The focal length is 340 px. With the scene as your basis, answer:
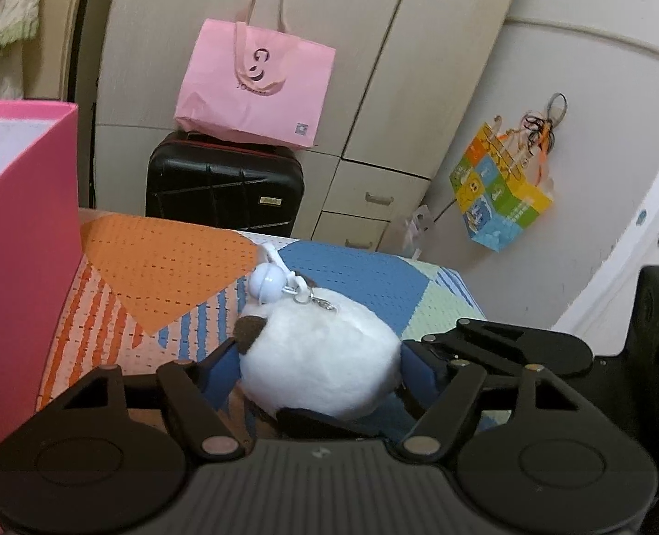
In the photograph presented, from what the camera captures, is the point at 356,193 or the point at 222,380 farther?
the point at 356,193

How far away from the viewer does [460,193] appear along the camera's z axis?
2.709 feet

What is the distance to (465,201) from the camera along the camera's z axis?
2.615 ft

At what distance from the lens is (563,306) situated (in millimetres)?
601

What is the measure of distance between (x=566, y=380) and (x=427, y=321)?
0.152 metres

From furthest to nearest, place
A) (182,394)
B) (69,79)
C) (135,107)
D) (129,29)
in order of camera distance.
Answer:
(135,107), (129,29), (69,79), (182,394)

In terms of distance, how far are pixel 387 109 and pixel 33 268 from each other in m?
0.945

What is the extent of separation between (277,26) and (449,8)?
47.9 cm

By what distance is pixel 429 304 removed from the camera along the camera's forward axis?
299 millimetres

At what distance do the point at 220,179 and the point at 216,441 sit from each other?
0.678 meters

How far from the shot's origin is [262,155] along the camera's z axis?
2.409 ft

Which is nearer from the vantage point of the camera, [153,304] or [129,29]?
[153,304]

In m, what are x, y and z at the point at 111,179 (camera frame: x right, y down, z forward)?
(-0.600, -0.245, 0.792)

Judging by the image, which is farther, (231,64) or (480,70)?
(480,70)

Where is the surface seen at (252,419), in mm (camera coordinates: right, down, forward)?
(-40, 80, 165)

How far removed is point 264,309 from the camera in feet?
0.495

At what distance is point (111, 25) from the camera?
52.9 cm

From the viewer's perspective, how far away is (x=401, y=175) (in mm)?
1059

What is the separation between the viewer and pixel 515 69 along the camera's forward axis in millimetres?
770

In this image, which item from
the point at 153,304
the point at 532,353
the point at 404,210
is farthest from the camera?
the point at 404,210

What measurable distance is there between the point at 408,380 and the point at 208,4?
33.22 inches

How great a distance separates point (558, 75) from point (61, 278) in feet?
3.291

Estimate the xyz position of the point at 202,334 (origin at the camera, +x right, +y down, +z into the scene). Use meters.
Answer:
(-0.076, 0.040, 0.194)
